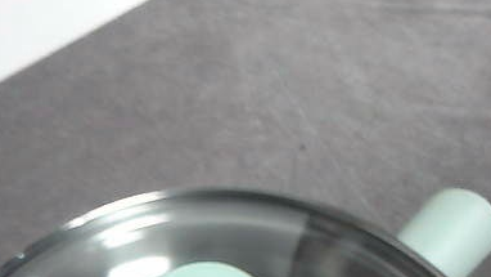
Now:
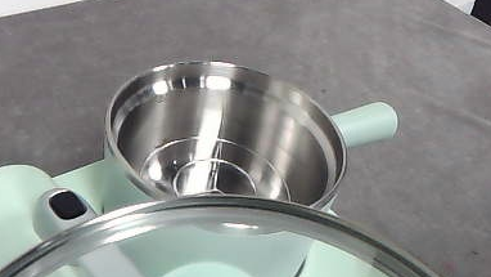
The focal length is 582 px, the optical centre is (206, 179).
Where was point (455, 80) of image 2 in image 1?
[462, 72]
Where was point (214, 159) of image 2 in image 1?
out of view
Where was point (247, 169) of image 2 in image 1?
out of view
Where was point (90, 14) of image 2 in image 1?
out of view
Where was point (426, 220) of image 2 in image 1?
out of view
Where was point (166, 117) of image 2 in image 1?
out of view
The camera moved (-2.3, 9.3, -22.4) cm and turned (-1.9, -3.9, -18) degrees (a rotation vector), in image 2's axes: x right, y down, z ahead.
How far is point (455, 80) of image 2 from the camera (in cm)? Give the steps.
In image 1: (462, 72)
Lens distortion: small
Corrected for the turn = (462, 72) rotated by (1.9, 3.9, 18) degrees = (536, 142)
Parallax in x = 536 − 455 = 81 px
Pixels from centre = 536 − 206 = 330 px
Depth = (focal length × move right − pixels from centre × move ahead) ÷ parallax = (582 × (-2.3) − 330 × (-22.4)) ÷ 81 = (-1338.6 − (-7392)) ÷ 81 = 6053.4 ÷ 81 = 74.7 cm
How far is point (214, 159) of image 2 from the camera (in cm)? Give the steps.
In image 1: out of view, so can't triangulate
Depth by eye ≈ 44.3 cm
